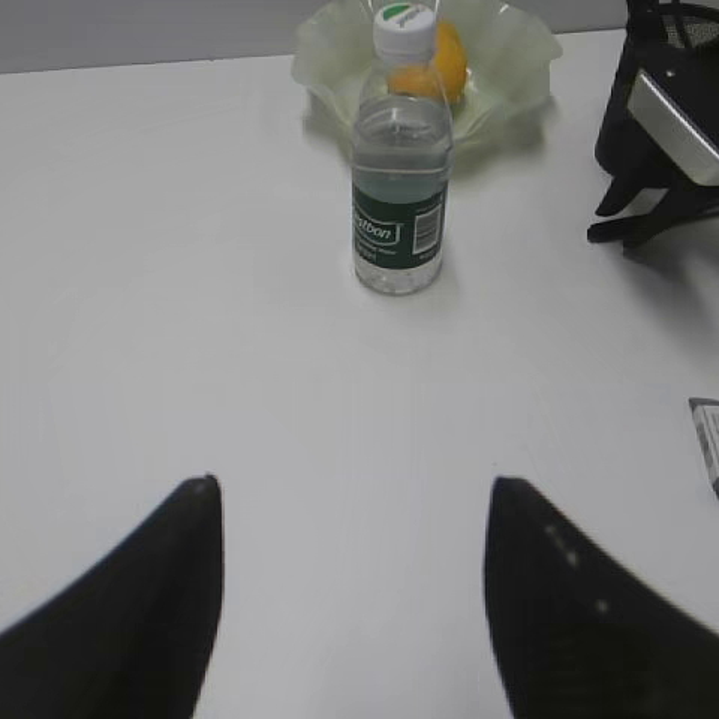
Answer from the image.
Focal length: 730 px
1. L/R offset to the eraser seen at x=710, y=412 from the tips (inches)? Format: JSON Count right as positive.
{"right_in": 7.9}
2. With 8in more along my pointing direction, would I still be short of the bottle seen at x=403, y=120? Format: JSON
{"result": true}
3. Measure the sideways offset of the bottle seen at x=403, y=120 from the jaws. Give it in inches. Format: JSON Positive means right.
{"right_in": 1.3}
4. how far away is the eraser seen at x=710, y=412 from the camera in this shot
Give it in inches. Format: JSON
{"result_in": 15.9}
